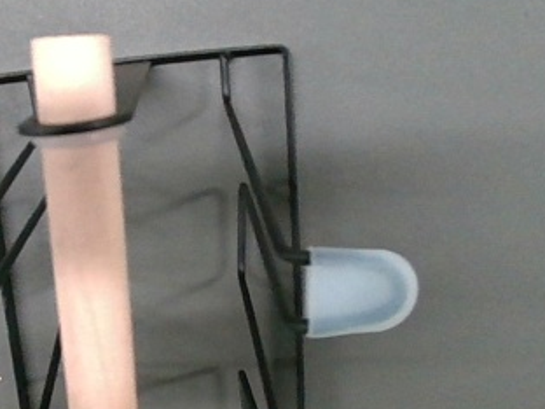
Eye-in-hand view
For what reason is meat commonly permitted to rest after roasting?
Resting helps the meat to retain its juices when it is carved.
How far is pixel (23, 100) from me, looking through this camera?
10.8 inches
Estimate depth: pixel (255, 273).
12.0 inches
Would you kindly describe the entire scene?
A black wire frame, resembling a rack, occupies the left and centre of the view against a plain grey surface. A pale, pinkish-tan rod extends upwards from the bottom edge and passes through a dark ring near the top of the frame. A translucent, light blue piece with a rounded end projects from the right side of the frame, while the area farther to the right is empty.
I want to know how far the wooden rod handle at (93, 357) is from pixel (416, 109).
8.4 inches
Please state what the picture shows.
The picture shows a black wire frame on a grey surface, with a pale pinkish rod passing through a black ring and a light blue rounded piece attached at the right.
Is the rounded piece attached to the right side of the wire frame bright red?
No, it is pale blue.
